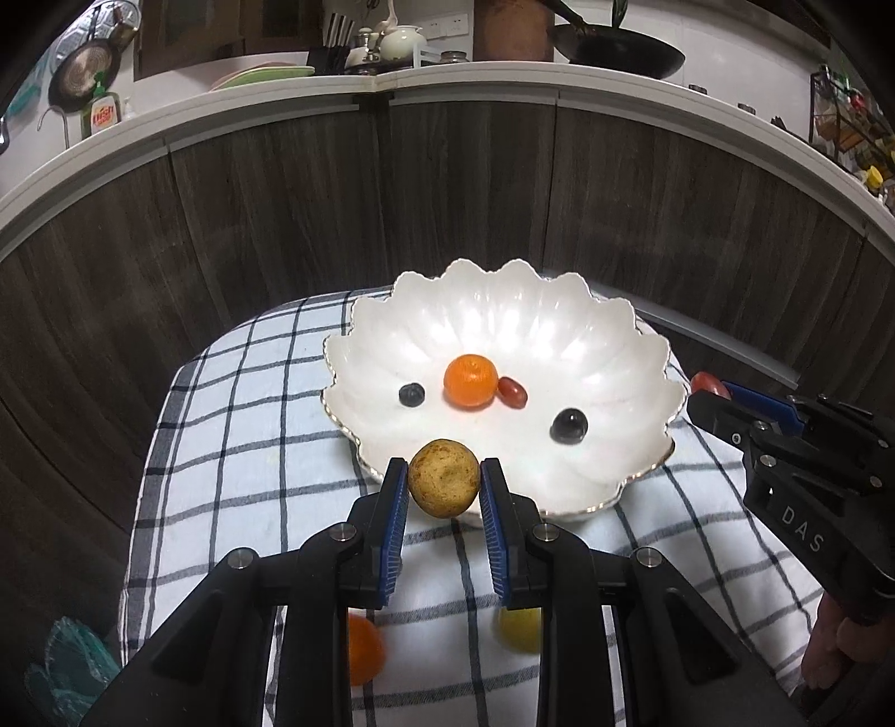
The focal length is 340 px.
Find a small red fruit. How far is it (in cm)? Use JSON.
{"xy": [512, 392], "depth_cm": 28.4}
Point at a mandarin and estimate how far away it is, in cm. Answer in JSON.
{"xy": [471, 381], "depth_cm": 27.3}
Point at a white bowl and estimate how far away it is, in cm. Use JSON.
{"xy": [616, 358], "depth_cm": 29.8}
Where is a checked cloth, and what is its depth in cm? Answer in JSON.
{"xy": [235, 425], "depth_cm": 28.0}
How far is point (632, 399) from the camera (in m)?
0.263
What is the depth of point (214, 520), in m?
0.209
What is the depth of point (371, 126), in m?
0.578
